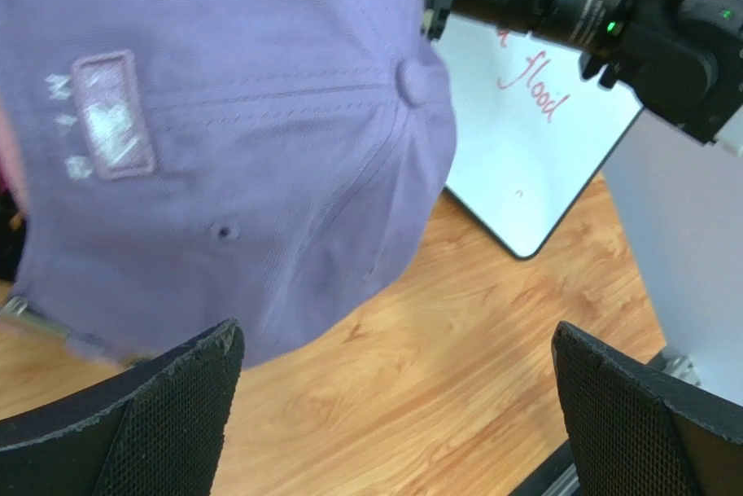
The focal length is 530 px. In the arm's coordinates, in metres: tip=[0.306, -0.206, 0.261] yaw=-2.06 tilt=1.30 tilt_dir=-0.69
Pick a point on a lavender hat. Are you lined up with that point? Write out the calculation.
Lavender hat: pixel (212, 105)
Spot straight below the gripper: (164, 404)
Offset right in the image ≈ -0.054 m, ignoring height (the point only appears right of the landing spot because of the viewpoint)
Offset up in the image ≈ 0.069 m
Image right, in the arm's axes = (cos(yaw), sin(yaw)) = (cos(-2.06), sin(-2.06)) = (-0.470, -0.883)
Image up, in the arm's axes = (-sin(yaw), cos(yaw)) = (0.883, -0.470)
Move = offset right * image right + offset up * image up = -0.054 * (-0.470, -0.883) + 0.069 * (0.883, -0.470) = (0.086, 0.015) m
Goal = tip + move = (0.306, -0.206) + (0.086, 0.015) = (0.392, -0.191) m
Distance to move = sqrt(0.086^2 + 0.015^2) = 0.087 m
Lined up (within 0.02 m)? 0.087 >= 0.02, so no
